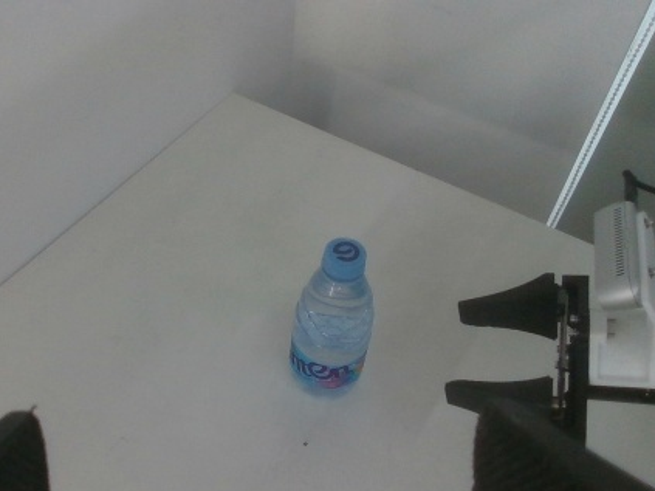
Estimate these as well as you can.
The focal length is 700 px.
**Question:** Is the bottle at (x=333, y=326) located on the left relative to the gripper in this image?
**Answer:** No

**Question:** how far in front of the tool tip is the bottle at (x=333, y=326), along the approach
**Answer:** 15.4 in

